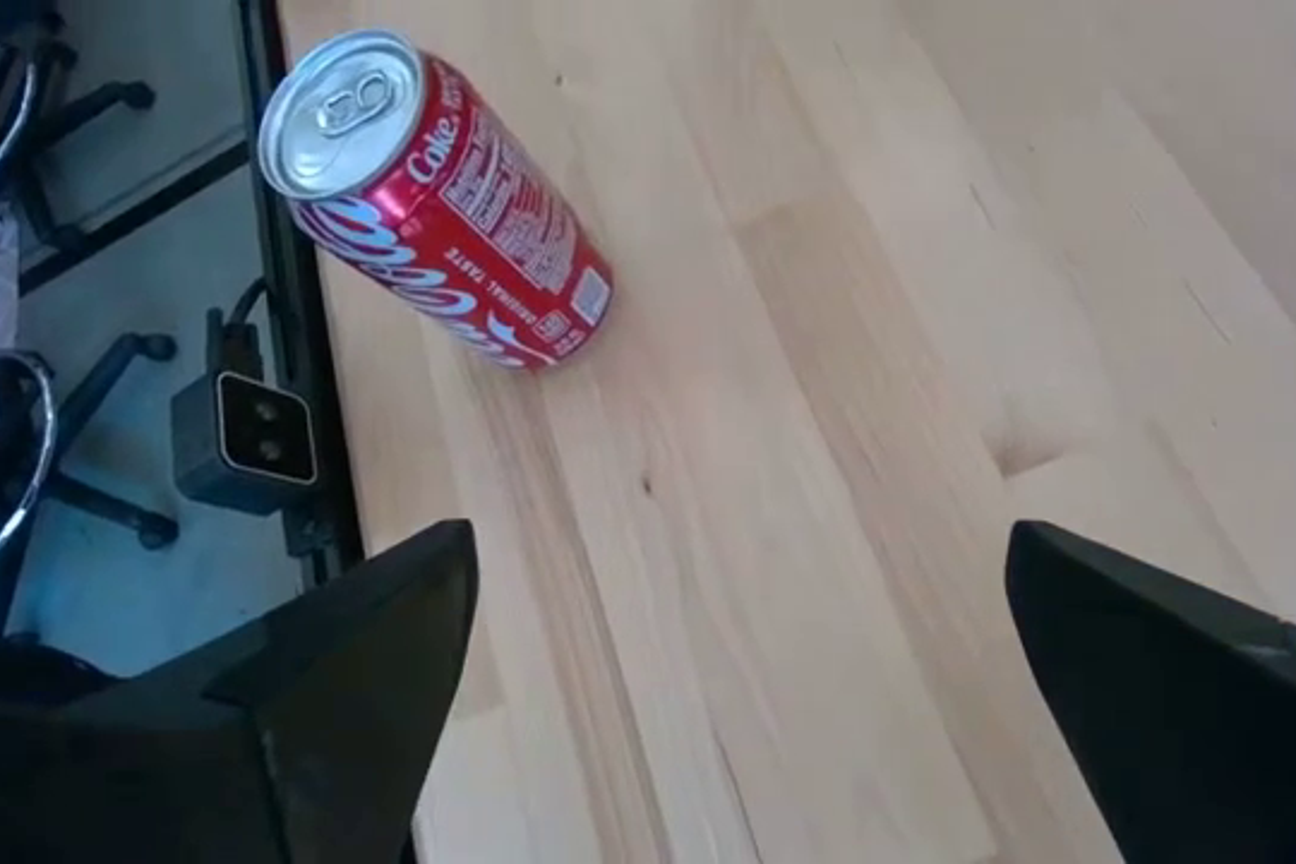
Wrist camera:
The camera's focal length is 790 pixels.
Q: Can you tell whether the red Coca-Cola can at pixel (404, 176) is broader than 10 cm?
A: nope
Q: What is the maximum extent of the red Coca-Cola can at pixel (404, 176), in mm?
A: about 125 mm
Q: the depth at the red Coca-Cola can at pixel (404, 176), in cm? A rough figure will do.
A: about 21 cm
